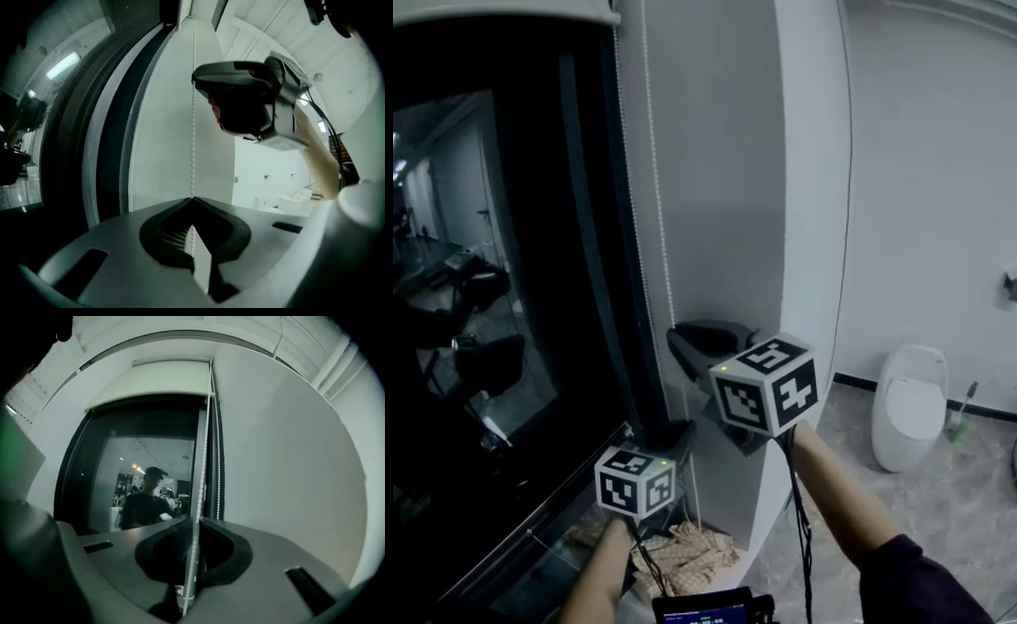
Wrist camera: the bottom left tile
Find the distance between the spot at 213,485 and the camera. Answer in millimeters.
approx. 224 mm
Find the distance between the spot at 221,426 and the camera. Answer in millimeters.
approx. 281 mm
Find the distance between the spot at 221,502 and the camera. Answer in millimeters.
approx. 211 mm
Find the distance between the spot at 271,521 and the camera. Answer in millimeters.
approx. 90 mm
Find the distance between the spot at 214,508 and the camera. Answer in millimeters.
approx. 207 mm
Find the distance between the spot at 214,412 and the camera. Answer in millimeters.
approx. 304 mm
